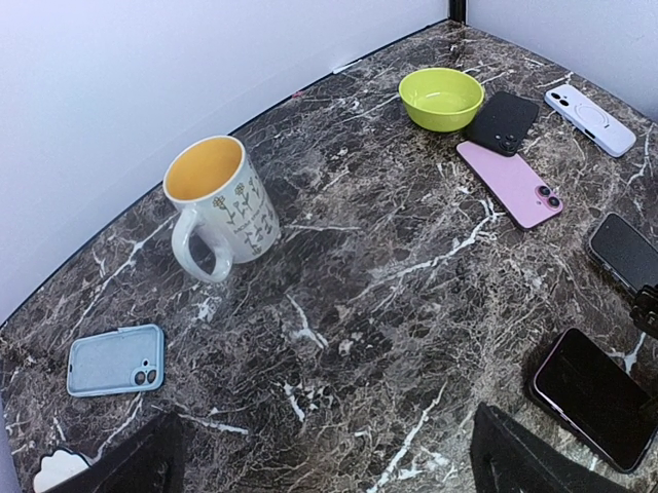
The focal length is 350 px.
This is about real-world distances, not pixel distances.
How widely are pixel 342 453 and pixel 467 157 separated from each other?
0.355 metres

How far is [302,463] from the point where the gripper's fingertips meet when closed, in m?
0.223

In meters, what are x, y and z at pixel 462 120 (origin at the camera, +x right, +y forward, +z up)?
(0.177, 0.399, 0.160)

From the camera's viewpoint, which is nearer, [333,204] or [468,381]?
[468,381]

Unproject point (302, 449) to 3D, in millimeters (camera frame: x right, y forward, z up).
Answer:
(-16, 277, -177)

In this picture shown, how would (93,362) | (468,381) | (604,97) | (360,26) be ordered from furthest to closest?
(360,26)
(604,97)
(93,362)
(468,381)

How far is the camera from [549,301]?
0.968ft

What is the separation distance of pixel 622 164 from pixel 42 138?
0.801m

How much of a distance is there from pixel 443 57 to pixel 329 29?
8.22 inches

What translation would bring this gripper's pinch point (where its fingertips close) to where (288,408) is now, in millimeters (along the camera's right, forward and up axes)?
(-32, 207, -92)

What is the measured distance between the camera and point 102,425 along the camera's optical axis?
1.040 ft

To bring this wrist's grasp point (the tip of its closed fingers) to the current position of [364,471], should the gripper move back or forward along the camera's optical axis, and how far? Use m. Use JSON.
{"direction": "forward", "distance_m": 0.164}

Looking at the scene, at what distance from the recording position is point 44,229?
0.442 metres

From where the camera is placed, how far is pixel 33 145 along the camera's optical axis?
362 mm

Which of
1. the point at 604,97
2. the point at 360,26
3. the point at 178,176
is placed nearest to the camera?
the point at 178,176

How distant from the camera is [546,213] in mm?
336

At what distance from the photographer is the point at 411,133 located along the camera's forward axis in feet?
1.476

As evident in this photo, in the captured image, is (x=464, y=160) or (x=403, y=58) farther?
(x=403, y=58)

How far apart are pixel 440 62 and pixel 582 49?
305 millimetres

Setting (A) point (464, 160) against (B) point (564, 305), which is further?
(A) point (464, 160)

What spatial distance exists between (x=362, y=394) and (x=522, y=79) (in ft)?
1.770

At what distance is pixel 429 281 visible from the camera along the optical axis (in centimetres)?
33.6

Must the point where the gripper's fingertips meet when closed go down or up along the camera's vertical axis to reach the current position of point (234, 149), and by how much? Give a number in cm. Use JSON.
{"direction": "up", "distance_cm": 15.1}

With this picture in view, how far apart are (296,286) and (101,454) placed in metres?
0.303

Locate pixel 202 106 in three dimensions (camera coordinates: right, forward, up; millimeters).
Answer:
(-185, 500, 221)

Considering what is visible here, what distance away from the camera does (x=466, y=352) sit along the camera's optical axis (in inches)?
11.48

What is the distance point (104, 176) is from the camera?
1.524 ft
